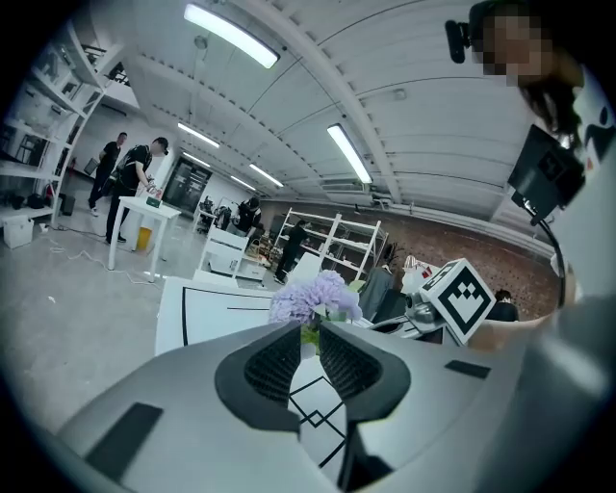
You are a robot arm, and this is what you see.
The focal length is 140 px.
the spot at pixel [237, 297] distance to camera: 0.40 m
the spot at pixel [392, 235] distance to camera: 2.90 m
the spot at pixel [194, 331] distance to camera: 0.20 m
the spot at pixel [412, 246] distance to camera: 2.58 m
